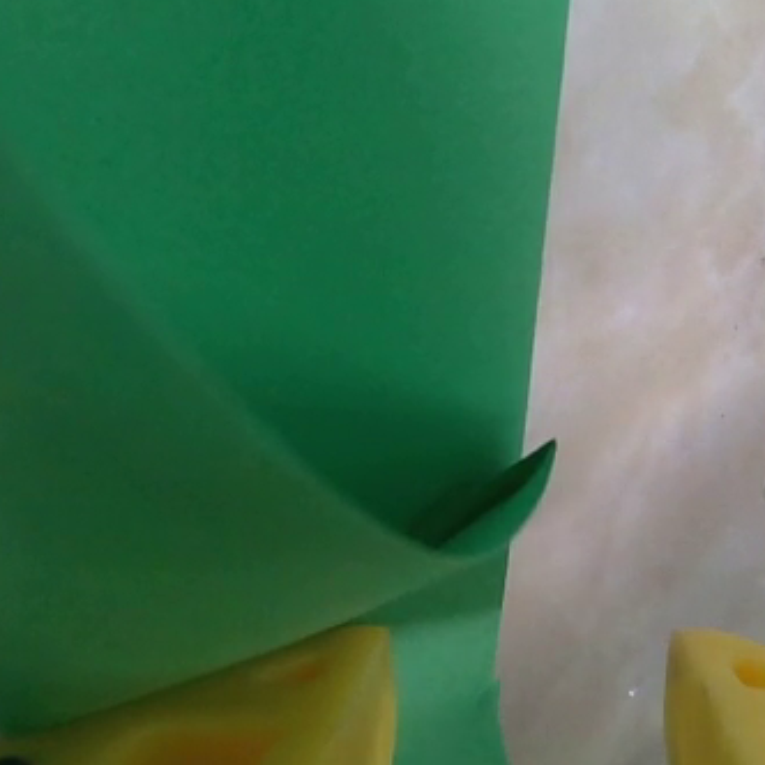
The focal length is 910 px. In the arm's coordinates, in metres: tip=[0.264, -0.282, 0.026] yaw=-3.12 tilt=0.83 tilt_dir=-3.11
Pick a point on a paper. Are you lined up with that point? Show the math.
Paper: at (194, 240)
Going straight down, the gripper lands at: (463, 624)
Error right in the image ≈ -0.023 m
Error up in the image ≈ 0.050 m
Image right, in the arm's axes = (cos(yaw), sin(yaw)) = (cos(-3.12), sin(-3.12)) = (-1.000, -0.022)
Image up, in the arm's axes = (-sin(yaw), cos(yaw)) = (0.022, -1.000)
Move = error right × image right + error up × image up = -0.023 × (-1.000, -0.022) + 0.050 × (0.022, -1.000) = (0.024, -0.049) m
Target = tip + move = (0.264, -0.282) + (0.024, -0.049) = (0.288, -0.331) m
Length of the move = √(0.024² + (-0.049)²) = 0.055 m
Lined up (within 0.02 m)? 0.055 ≥ 0.02, so no
